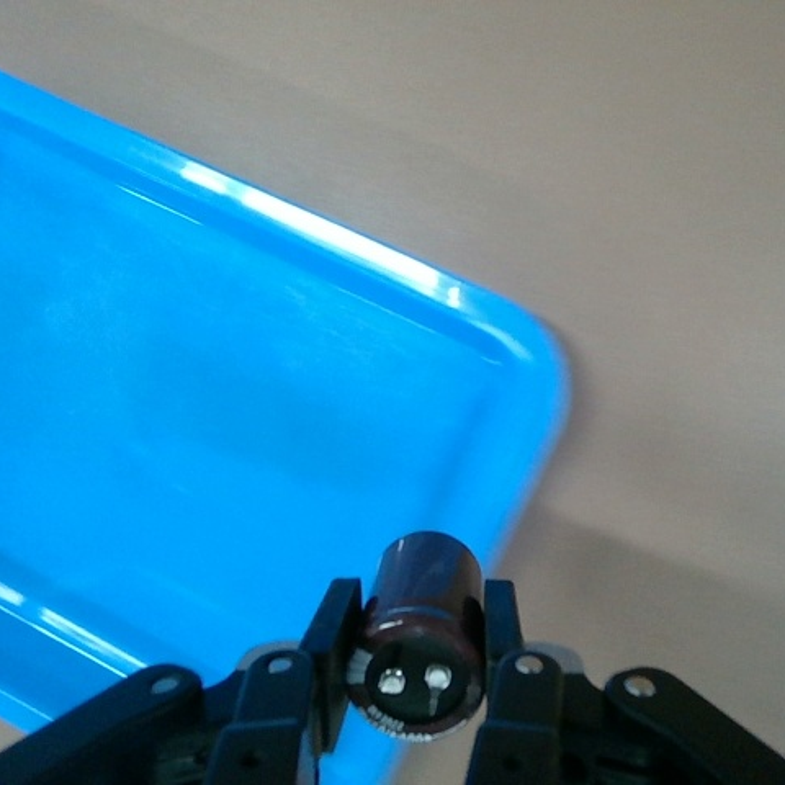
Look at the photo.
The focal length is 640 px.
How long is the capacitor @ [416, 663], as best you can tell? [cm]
5.0 centimetres.

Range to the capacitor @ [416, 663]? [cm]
12.8 centimetres.

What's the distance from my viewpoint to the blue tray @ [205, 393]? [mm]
285 millimetres.

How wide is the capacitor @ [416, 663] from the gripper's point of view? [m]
0.026 metres.

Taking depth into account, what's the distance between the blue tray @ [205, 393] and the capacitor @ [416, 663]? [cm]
19.7 centimetres.

